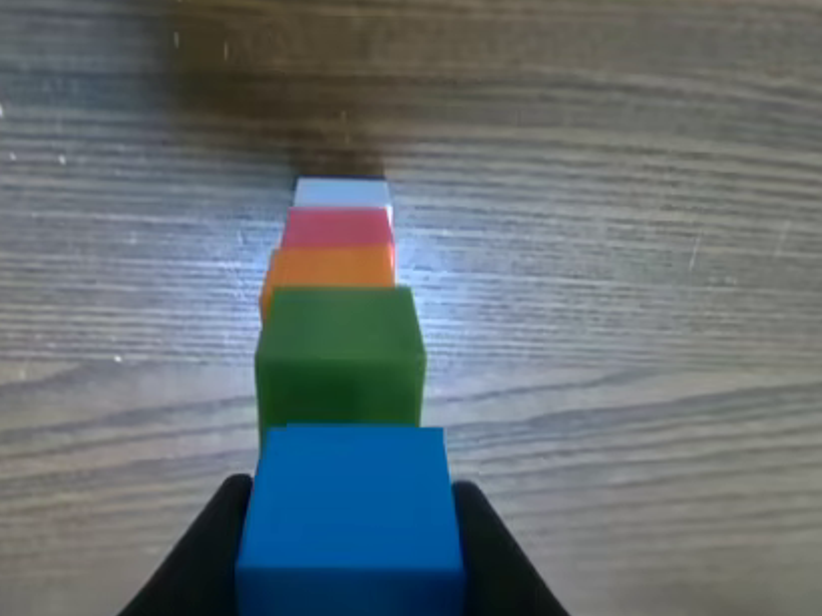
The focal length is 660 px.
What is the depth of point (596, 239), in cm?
20.0
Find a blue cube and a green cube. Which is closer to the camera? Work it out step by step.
Blue cube: pixel (347, 564), depth: about 7.3 cm
Green cube: pixel (339, 368), depth: about 10.1 cm
Comparison: 7.3 < 10.1
Answer: blue cube
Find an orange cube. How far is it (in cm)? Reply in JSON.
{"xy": [347, 265], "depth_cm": 13.3}
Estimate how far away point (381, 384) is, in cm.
10.2
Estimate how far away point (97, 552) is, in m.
0.251
